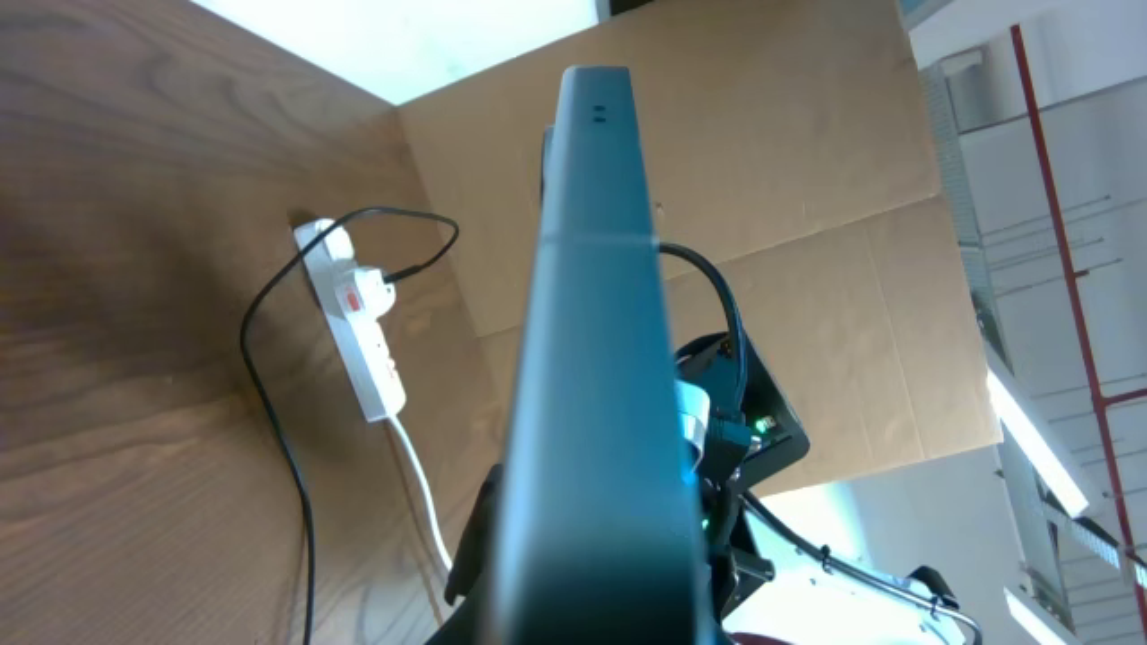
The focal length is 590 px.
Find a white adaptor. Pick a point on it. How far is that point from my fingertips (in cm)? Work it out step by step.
Where the fingertips would meet: pixel (571, 529), depth: about 9.5 cm
White adaptor: pixel (355, 296), depth: about 55.7 cm
Forward = object depth - fingertip depth = 55.7 - 9.5 = 46.2 cm
Right of the fingertips: about -21.2 cm
Down from the fingertips: about -6.0 cm
Straight-line distance = sqrt(forward^2 + right^2 + down^2) = sqrt(46.2^2 + (-21.2)^2 + (-6.0)^2) = 51.2 cm
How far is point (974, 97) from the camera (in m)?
2.936
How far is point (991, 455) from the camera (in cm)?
347.1
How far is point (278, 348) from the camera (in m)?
0.493
